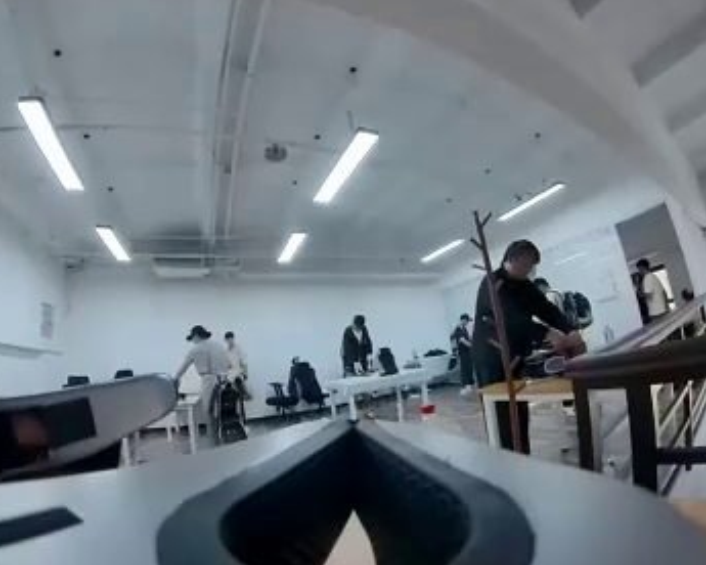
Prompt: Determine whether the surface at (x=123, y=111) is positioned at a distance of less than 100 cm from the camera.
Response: no

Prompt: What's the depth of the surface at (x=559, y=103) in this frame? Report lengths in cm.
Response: 130.2 cm

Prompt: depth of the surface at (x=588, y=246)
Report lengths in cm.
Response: 443.7 cm

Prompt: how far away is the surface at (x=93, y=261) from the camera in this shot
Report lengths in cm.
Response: 492.9 cm

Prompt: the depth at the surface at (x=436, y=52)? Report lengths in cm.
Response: 254.2 cm

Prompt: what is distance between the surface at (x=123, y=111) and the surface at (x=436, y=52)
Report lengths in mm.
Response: 3133 mm

